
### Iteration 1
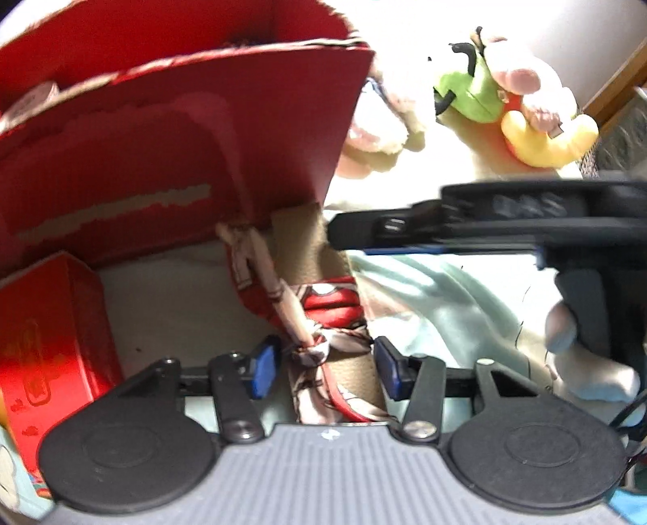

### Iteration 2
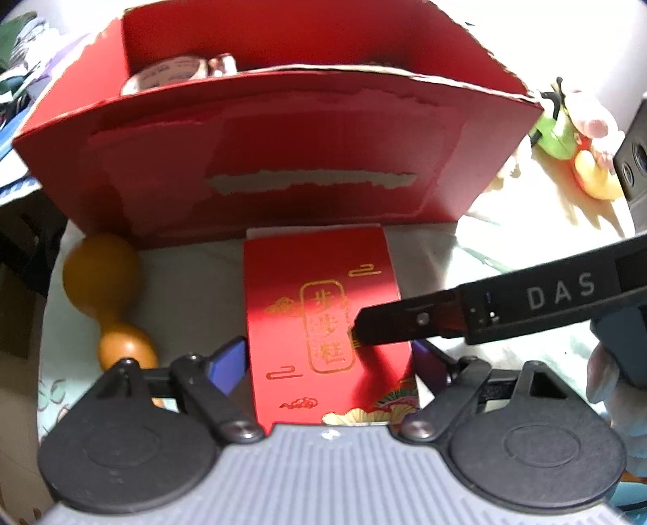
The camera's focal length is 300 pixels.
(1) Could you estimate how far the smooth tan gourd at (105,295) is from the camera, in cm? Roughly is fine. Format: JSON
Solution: {"result_cm": 14}
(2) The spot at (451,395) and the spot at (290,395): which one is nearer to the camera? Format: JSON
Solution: {"result": "spot at (451,395)"}
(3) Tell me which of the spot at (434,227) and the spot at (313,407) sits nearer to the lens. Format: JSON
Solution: {"result": "spot at (313,407)"}
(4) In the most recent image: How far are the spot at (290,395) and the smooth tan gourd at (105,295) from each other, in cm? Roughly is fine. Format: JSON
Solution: {"result_cm": 12}
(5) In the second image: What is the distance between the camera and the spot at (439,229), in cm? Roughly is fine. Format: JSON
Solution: {"result_cm": 22}
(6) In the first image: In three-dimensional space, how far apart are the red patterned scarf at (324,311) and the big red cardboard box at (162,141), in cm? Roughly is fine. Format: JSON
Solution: {"result_cm": 11}
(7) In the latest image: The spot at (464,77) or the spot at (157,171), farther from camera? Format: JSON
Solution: {"result": "spot at (464,77)"}
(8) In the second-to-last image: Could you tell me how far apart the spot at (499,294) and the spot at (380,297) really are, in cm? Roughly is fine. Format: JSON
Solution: {"result_cm": 10}
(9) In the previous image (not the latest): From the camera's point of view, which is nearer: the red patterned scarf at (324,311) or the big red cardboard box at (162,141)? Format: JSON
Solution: {"result": "big red cardboard box"}
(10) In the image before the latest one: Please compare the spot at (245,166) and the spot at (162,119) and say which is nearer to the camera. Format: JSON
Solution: {"result": "spot at (162,119)"}
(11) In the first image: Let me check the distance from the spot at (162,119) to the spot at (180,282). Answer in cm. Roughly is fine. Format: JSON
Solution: {"result_cm": 10}
